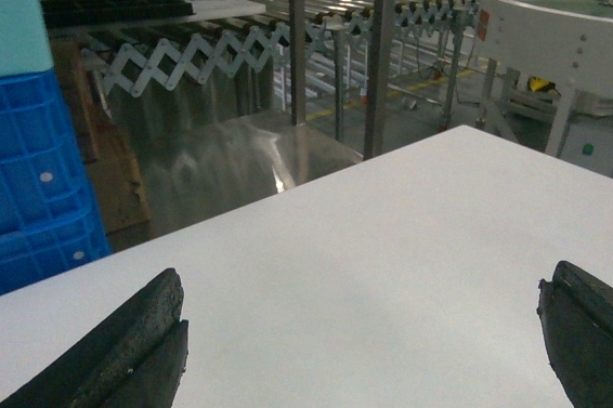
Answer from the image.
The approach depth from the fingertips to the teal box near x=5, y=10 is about 33.8 cm.
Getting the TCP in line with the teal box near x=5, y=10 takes 29.2 cm left and 0.7 cm up.
